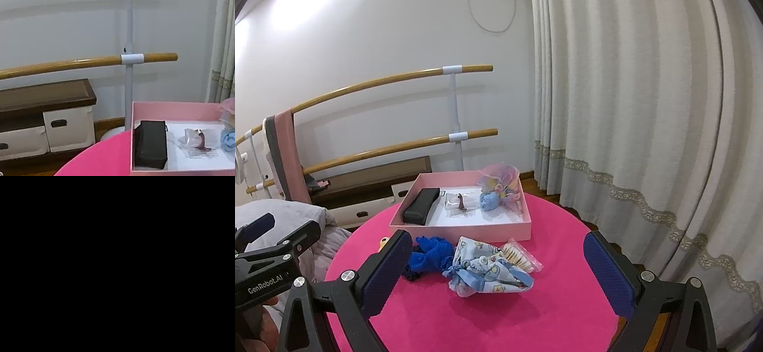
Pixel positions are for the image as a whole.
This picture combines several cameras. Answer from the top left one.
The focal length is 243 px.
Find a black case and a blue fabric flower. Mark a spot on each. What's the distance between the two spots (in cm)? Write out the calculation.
Black case: at (149, 144), depth ≈ 44.2 cm
Blue fabric flower: at (231, 140), depth ≈ 43.9 cm
Difference across the image ≈ 16.0 cm
Depth difference = 44.2 - 43.9 = 0.3 cm
Straight-line distance = √(difference across the image² + depth difference²) = √(16.0² + 0.3²) = 16.0 cm
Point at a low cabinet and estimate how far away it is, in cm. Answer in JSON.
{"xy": [21, 124], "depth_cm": 136.5}
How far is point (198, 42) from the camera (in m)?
1.835
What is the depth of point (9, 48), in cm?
141.3
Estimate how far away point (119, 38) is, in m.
1.618
